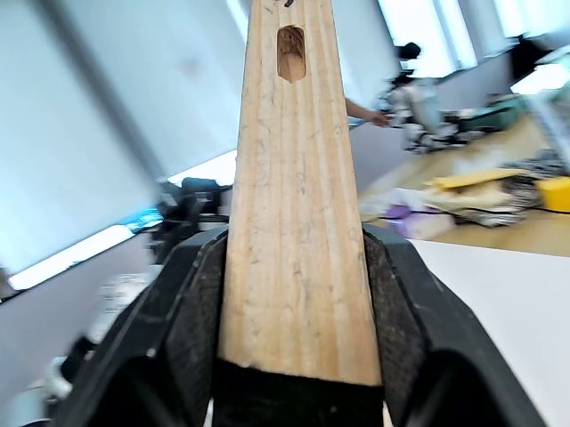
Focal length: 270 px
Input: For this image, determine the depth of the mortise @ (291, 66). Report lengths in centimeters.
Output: ~10.3 centimeters
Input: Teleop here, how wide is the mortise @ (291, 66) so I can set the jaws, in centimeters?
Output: ~1.1 centimeters
